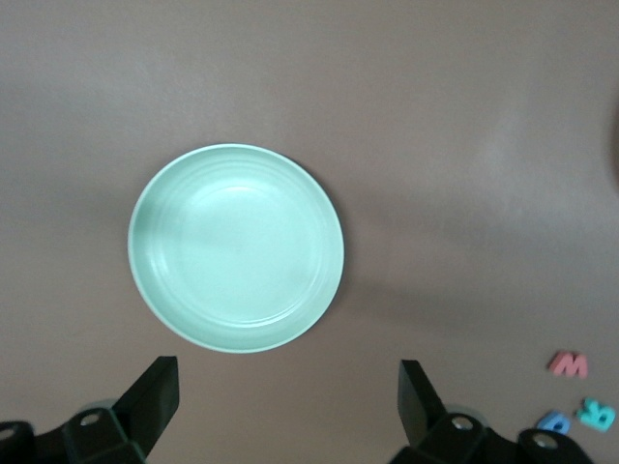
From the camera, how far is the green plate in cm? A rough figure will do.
37 centimetres
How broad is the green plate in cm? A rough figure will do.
20 centimetres
